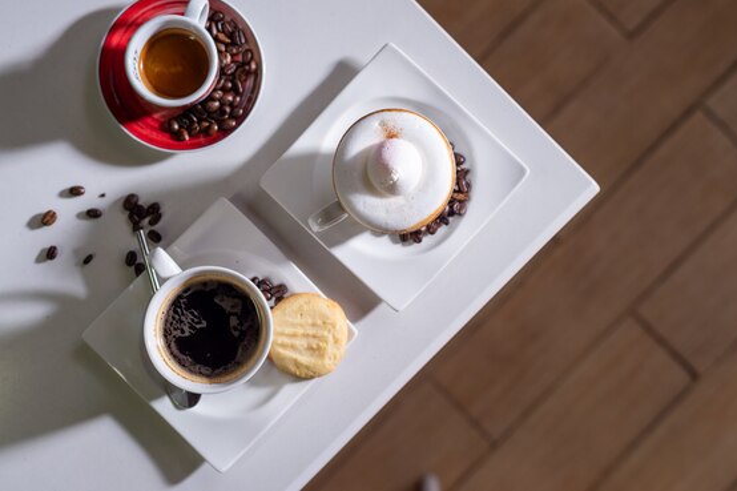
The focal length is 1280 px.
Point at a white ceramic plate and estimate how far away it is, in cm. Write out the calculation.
Pixel: (224, 409)
Opposite edges: (205, 457), (213, 204)
Size in pixels = √((213 − 205)² + (457 − 204)²) = 253 px
Actual size ≈ 18.7 cm
Distance = focal length × actual size / size in pixels = 1280 × 18.7 / 253 = 94.6 cm
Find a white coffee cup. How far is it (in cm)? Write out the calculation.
Pixel: (166, 300)
Opposite edges: (154, 249), (236, 386)
Size in pixels = √((236 − 154)² + (386 − 249)²) = 160 px
Actual size ≈ 11.3 cm
Distance = focal length × actual size / size in pixels = 1280 × 11.3 / 160 = 90.4 cm
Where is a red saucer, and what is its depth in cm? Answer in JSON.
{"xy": [132, 103], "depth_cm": 94.6}
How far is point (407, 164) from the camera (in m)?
0.874
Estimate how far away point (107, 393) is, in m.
0.968
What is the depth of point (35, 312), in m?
0.964
